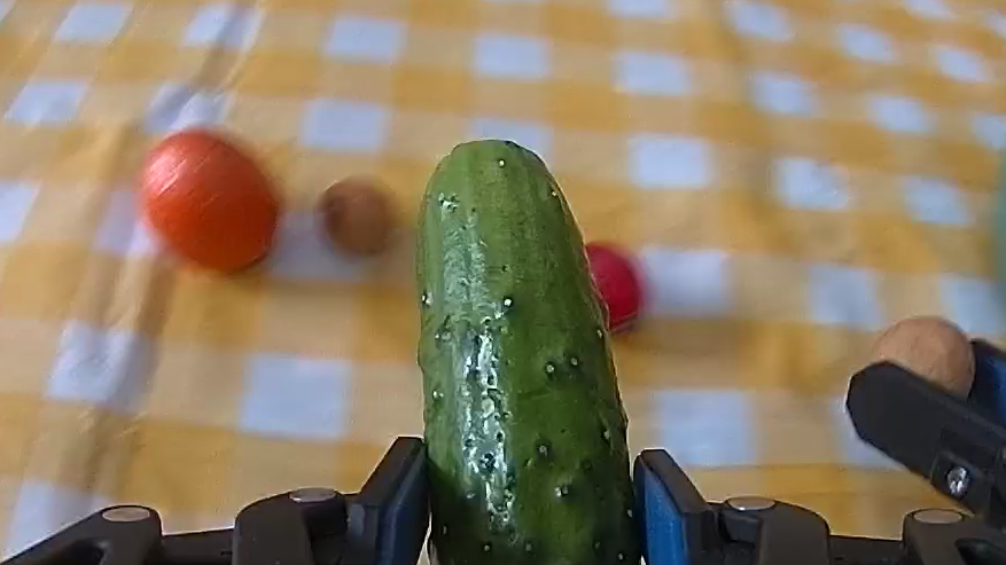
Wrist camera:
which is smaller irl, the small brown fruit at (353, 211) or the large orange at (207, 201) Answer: the small brown fruit
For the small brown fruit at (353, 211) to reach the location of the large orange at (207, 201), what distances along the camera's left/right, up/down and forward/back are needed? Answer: left by 4.1 cm; up by 0.2 cm; back by 2.5 cm
